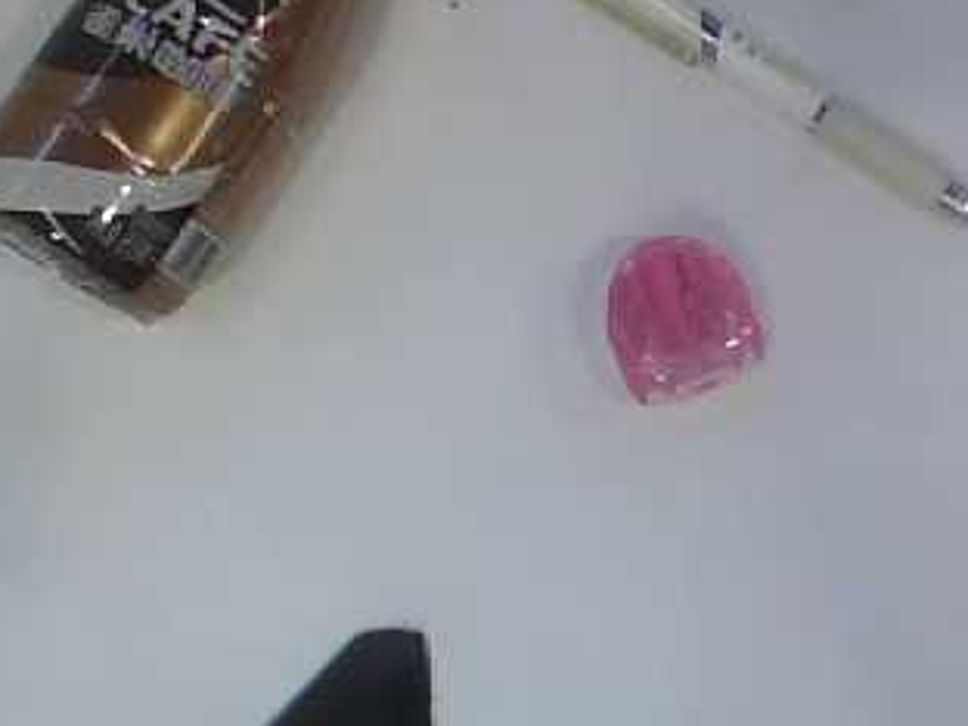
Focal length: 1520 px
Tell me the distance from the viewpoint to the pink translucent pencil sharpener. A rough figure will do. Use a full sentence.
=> The camera depth at the pink translucent pencil sharpener is 39 cm.
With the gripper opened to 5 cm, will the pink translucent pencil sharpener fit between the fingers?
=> Yes
